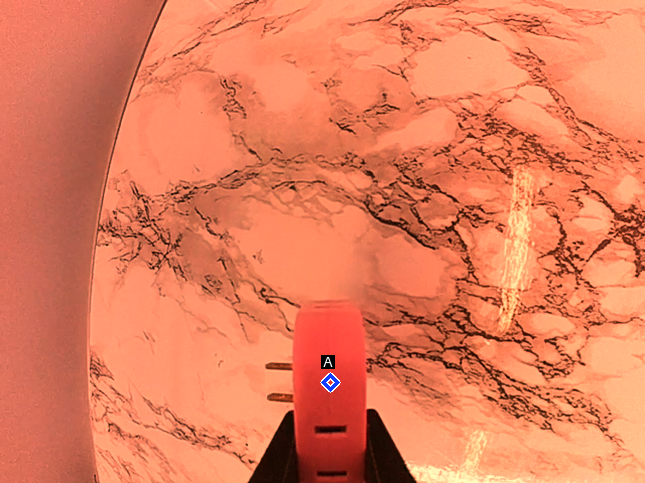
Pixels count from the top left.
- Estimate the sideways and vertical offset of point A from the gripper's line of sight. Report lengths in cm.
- About 0 cm left and 3 cm up.
